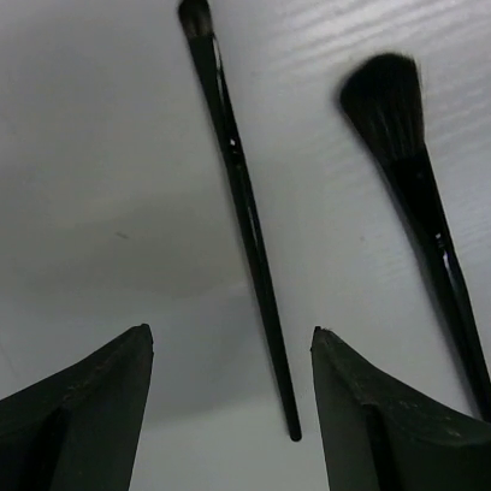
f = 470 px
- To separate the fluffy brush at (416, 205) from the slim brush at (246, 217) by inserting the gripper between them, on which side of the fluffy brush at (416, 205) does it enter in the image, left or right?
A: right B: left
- B
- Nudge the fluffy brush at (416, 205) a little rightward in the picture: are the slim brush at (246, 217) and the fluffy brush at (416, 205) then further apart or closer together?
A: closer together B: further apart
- B
